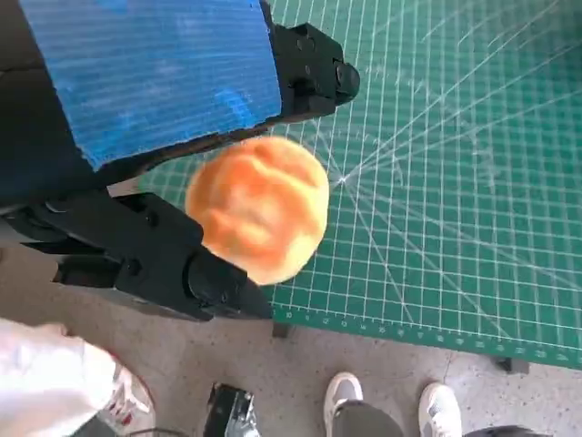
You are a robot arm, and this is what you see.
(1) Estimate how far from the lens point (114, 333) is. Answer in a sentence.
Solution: Measured from the camera, point (114, 333) is 97.8 centimetres away.
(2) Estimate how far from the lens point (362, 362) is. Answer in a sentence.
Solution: Measured from the camera, point (362, 362) is 96.7 centimetres away.
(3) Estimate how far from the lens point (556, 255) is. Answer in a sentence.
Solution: Measured from the camera, point (556, 255) is 17.8 centimetres away.
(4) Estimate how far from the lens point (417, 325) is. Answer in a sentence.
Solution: Measured from the camera, point (417, 325) is 16.9 centimetres away.
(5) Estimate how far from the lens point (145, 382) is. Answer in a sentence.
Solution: Measured from the camera, point (145, 382) is 94.0 centimetres away.
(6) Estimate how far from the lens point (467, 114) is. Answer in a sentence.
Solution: Measured from the camera, point (467, 114) is 21.1 centimetres away.
